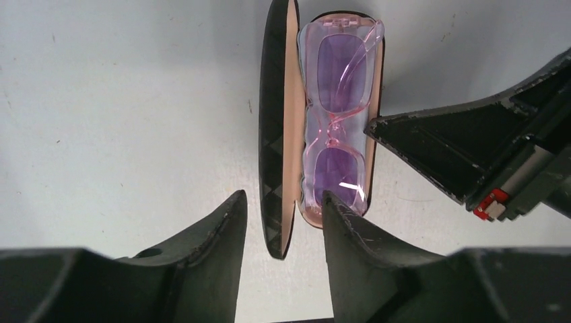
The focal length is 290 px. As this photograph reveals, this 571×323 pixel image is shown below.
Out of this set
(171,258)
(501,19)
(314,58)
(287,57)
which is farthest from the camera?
(501,19)

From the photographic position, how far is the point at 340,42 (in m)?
0.185

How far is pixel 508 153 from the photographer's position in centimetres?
15.8

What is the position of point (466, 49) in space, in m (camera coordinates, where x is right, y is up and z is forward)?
(0.139, 0.088, 0.222)

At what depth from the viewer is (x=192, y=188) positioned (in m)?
0.248

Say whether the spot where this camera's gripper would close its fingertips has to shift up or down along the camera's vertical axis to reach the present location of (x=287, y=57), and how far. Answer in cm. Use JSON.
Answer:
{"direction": "up", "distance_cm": 7.2}

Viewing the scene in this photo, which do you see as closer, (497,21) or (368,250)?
(368,250)

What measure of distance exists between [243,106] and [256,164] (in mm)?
50

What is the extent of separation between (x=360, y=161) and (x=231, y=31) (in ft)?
0.433

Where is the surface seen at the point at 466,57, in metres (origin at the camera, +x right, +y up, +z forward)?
(0.140, 0.082, 0.224)

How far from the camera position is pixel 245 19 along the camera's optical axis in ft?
0.665

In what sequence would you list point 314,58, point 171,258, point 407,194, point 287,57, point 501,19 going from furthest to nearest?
point 407,194
point 501,19
point 314,58
point 287,57
point 171,258

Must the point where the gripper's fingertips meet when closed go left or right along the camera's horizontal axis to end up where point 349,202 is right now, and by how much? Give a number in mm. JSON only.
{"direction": "right", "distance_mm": 49}

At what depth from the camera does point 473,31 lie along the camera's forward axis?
21.7 cm

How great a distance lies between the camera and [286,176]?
0.566ft

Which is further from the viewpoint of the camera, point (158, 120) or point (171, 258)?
point (158, 120)

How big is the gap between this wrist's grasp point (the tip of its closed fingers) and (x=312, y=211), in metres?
0.082

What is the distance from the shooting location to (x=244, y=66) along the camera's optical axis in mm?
214

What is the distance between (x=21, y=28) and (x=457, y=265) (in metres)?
0.276

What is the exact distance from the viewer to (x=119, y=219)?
0.254 meters

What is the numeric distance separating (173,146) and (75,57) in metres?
0.090

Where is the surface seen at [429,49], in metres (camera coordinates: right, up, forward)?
(0.109, 0.087, 0.220)

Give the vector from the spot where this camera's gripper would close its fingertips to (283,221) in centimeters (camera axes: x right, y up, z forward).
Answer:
(-0.1, -1.8, 2.6)

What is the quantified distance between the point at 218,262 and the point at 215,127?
0.158 metres

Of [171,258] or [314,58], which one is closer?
[171,258]

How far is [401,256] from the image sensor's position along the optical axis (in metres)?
0.067

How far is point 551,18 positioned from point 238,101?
0.246 m
